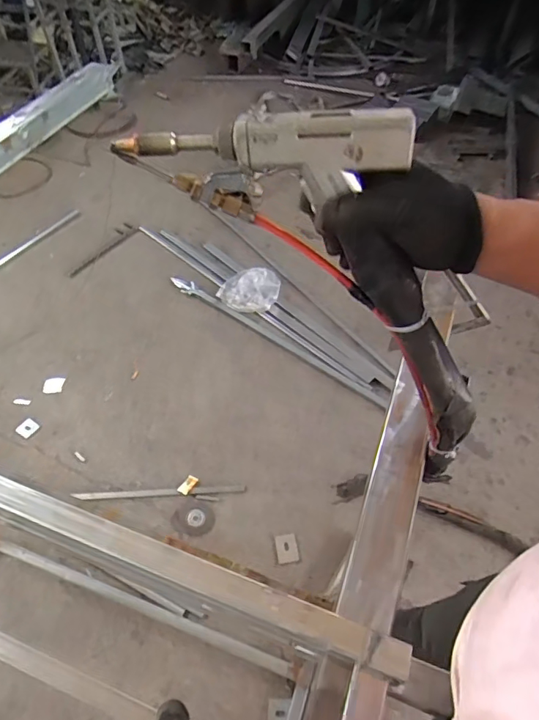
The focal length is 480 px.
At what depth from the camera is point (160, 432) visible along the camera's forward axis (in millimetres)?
1719

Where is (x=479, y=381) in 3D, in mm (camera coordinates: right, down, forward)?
(806, 83, 1836)

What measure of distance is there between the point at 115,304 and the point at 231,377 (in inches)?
25.02

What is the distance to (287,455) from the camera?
5.381 ft

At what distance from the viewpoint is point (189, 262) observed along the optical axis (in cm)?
222.9

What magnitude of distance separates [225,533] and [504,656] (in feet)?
4.060

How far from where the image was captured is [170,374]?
1.848 meters

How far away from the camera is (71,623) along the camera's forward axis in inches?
52.03

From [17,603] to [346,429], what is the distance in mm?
1138

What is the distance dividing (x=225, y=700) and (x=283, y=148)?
136.8 cm

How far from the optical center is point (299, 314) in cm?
197.4

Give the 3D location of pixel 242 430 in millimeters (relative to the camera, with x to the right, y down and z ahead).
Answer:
(-95, 251, 1697)

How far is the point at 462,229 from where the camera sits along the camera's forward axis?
1.268 ft

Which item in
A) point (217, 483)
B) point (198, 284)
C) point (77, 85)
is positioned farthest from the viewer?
point (198, 284)

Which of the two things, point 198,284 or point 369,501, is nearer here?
point 369,501

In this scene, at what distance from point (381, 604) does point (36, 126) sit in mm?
1294

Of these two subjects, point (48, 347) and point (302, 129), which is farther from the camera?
point (48, 347)

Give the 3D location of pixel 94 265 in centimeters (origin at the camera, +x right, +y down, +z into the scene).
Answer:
(-79.0, -42.6, 216.1)

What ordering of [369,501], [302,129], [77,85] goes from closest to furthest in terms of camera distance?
[302,129] → [369,501] → [77,85]

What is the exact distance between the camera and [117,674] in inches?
49.25

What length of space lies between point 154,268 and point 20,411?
2.738ft

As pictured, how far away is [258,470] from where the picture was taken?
160.6 cm

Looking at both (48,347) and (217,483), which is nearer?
(217,483)
